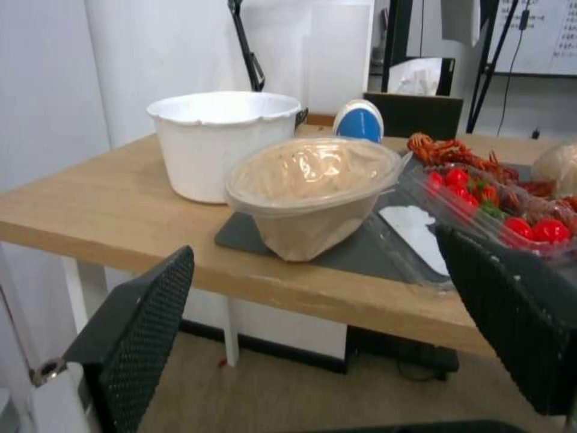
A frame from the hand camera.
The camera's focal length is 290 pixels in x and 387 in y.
> Which object lies further away from the lens, the point at (x=380, y=323) or the point at (x=506, y=261)?
The point at (x=380, y=323)
> Which object lies further away from the lens, the point at (x=260, y=23) or the point at (x=477, y=315)?
The point at (x=260, y=23)
> Which object lies further away from the lens, the point at (x=152, y=58) or the point at (x=372, y=373)?
The point at (x=372, y=373)
> Say the depth of the point at (x=354, y=94).
31.2 inches
> Measure the straight-line distance from the point at (x=380, y=323) to the point at (x=506, y=261).
7.0 inches
